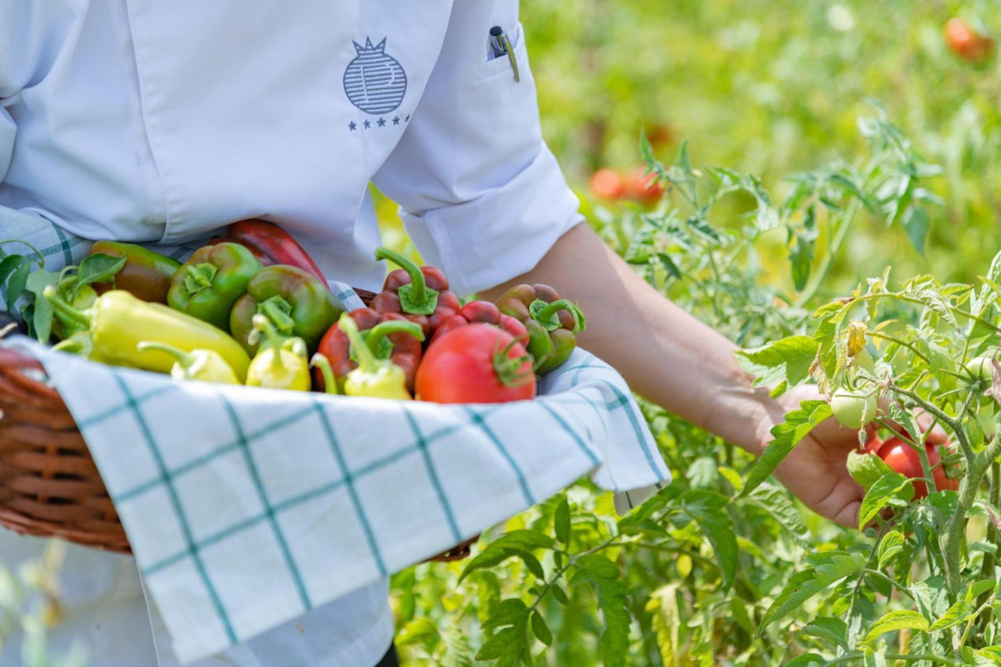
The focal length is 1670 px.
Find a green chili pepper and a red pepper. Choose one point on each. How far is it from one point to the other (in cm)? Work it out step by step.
Green chili pepper: pixel (141, 325), depth ≈ 107.0 cm
Red pepper: pixel (378, 341), depth ≈ 108.4 cm
Offset in the image plane ≈ 15.1 cm
Depth offset = 108.4 − 107.0 = 1.4 cm
Distance = √(offset in the image plane² + depth offset²) = √(15.1² + 1.4²) = 15.2 cm
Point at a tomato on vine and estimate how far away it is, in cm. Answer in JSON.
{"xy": [913, 463], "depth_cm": 132.8}
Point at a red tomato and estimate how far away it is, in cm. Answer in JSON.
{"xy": [475, 368], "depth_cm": 104.5}
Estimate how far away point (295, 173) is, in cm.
125.3
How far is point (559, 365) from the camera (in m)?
1.17
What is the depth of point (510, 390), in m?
1.06
